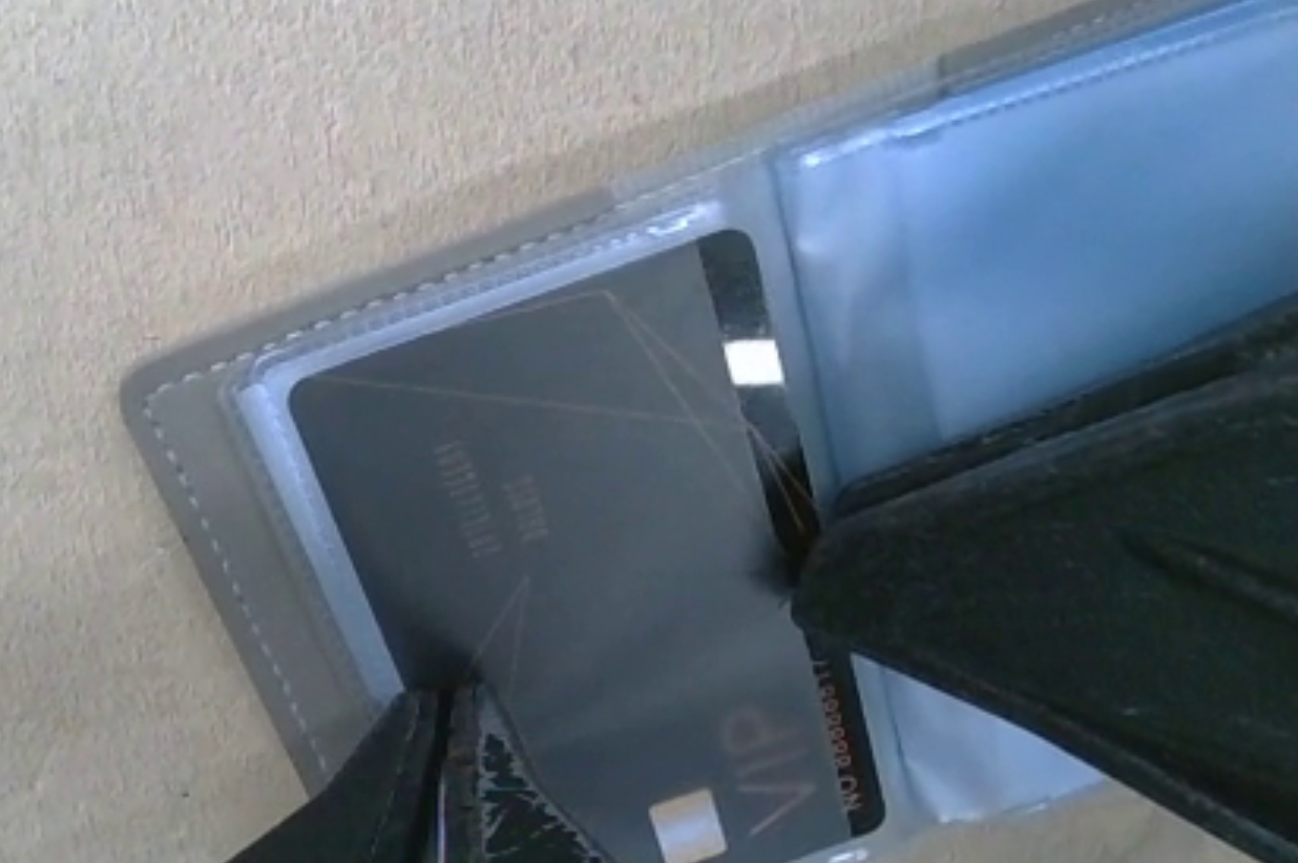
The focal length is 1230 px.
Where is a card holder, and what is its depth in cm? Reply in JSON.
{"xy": [949, 247], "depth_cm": 14.9}
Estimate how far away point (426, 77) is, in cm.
13.7
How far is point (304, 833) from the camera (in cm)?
9.6
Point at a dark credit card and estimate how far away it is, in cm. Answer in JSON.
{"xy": [565, 480], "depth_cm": 14.7}
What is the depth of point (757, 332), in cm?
14.7
